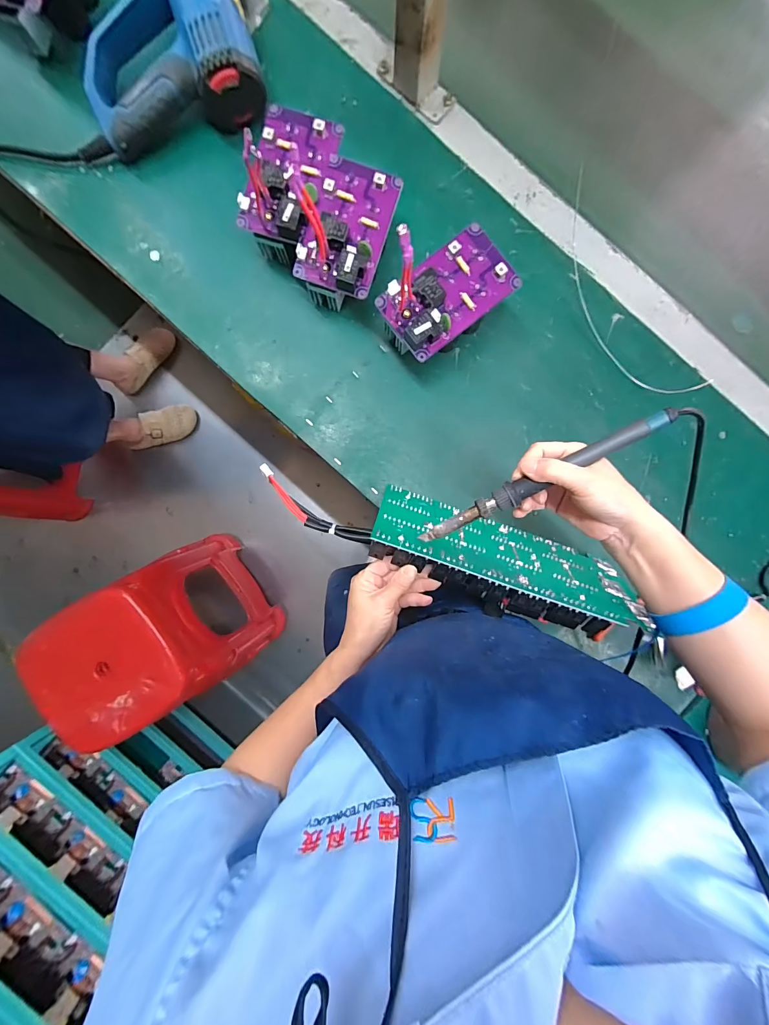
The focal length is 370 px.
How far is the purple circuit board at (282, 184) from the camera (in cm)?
41.7
